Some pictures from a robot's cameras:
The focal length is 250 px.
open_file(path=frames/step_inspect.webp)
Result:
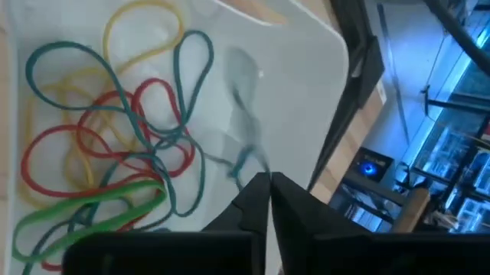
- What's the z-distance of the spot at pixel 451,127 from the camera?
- 10.9 ft.
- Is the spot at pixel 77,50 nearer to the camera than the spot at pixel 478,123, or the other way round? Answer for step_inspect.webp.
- The spot at pixel 77,50.
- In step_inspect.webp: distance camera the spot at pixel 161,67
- 0.5 ft.
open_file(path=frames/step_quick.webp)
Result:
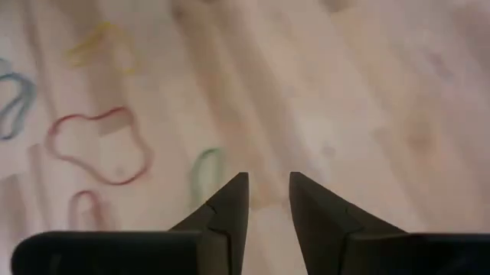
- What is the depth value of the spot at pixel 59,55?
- 1.1 ft.
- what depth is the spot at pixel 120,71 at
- 1.0 ft.
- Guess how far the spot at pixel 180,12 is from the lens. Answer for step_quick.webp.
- 1.1 ft.
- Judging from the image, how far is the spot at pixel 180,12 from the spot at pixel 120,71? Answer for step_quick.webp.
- 0.4 ft.
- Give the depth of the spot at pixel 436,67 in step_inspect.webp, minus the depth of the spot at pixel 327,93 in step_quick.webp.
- 9.5 ft.
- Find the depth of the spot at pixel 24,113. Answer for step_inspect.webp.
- 0.4 ft.
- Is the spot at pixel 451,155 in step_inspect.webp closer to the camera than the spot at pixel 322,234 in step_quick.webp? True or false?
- False.
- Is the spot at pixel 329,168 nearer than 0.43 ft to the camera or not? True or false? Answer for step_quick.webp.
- False.
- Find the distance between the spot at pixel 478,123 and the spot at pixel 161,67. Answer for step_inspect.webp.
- 14.1 ft.
